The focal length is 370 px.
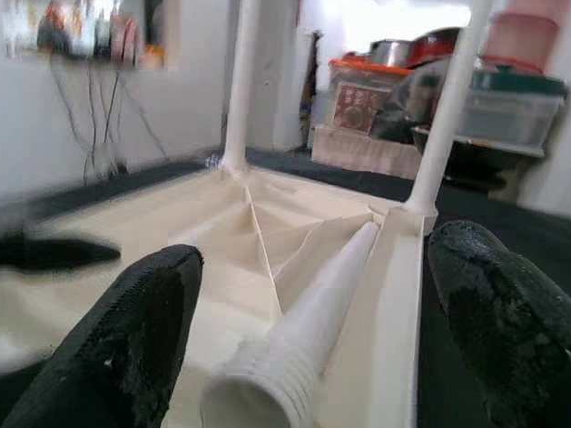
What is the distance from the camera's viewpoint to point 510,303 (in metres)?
0.07

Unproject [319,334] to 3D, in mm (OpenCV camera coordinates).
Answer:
(19, 67, 207)

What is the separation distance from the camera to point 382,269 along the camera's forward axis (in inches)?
14.80

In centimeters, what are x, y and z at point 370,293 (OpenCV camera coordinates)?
(7.6, 7.1, 32.9)

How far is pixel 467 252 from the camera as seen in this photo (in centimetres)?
8.1

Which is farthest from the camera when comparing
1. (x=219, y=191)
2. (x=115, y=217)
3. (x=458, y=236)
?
(x=219, y=191)

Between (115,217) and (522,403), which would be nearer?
(522,403)

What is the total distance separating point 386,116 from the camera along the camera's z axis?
4.494 ft

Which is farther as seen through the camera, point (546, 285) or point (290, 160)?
point (290, 160)

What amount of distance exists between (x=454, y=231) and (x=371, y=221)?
419 millimetres

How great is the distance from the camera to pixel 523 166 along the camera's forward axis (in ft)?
3.55

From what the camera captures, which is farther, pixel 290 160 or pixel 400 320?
pixel 290 160

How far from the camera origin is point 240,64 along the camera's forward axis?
57.9cm

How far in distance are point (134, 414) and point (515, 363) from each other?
6.9 centimetres

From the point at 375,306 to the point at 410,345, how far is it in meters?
0.05

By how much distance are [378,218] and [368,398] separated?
318 millimetres

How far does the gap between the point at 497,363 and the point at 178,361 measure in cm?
6.8

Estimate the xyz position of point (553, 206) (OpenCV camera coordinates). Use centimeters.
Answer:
(63.8, -1.7, 87.8)

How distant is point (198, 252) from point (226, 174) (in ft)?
1.73

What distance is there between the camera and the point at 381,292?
335mm

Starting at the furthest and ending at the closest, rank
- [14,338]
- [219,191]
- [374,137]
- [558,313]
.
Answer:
[374,137], [219,191], [14,338], [558,313]

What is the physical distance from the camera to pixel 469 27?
0.44 meters

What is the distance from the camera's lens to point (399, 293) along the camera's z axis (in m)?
0.34
